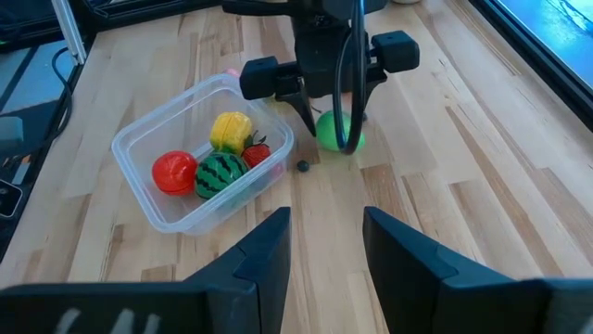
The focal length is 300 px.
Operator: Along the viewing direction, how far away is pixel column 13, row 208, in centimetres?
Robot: 38.9 centimetres
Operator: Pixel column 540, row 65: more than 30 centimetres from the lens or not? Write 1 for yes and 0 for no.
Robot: 1
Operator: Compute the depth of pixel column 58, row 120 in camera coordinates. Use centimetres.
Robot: 49.0 centimetres
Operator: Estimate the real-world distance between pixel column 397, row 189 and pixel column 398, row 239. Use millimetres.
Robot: 284 millimetres
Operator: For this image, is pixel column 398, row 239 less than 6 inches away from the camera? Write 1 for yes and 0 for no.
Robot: 1
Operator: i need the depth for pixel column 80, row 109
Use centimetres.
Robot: 50.5 centimetres
